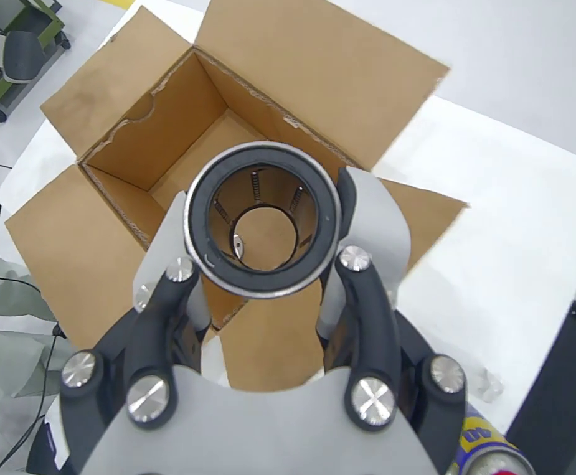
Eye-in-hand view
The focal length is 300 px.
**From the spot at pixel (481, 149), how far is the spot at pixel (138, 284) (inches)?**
20.2 inches

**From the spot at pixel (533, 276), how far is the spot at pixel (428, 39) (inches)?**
47.0 inches

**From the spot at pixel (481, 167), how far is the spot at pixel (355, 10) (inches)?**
48.5 inches

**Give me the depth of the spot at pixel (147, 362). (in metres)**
0.068 metres

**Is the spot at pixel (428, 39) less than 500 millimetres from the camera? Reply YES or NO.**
NO

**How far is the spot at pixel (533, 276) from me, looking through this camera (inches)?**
16.3 inches

